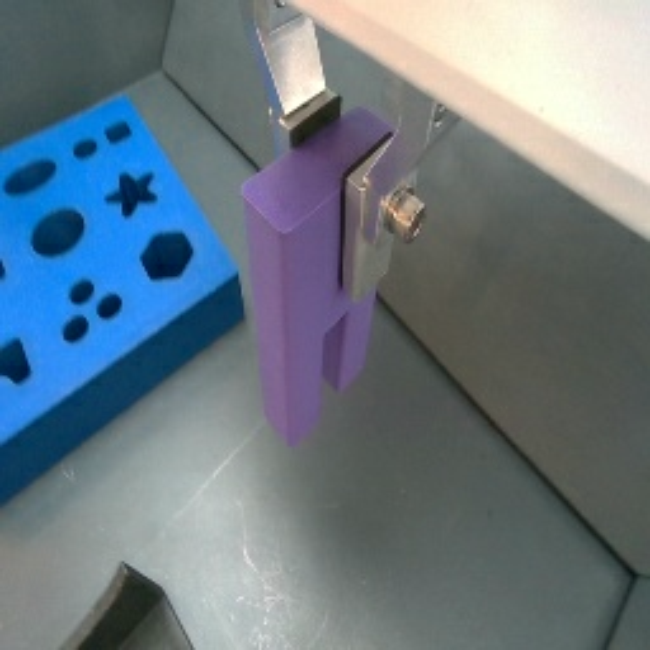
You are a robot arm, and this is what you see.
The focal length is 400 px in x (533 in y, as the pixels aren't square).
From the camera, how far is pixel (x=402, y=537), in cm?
I'd say 29.1 centimetres.

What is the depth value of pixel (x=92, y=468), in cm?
Estimated at 30.2 centimetres.

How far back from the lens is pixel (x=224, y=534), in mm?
I'd estimate 286 millimetres.

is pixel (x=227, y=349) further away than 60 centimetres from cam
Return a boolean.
false

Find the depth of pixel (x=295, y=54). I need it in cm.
It's 12.5 centimetres away.

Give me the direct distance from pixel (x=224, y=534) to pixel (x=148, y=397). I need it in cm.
Roughly 10.9 centimetres in a straight line.

